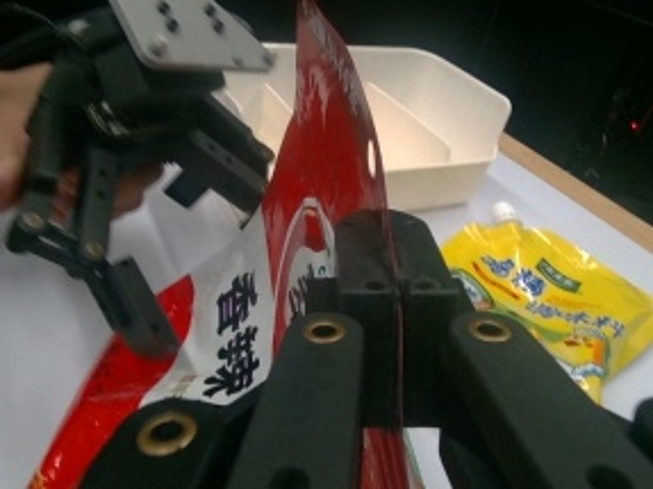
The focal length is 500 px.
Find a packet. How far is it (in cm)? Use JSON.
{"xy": [533, 278], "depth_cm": 34.3}
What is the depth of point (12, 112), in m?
0.205
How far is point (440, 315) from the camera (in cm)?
7.8
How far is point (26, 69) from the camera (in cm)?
21.2
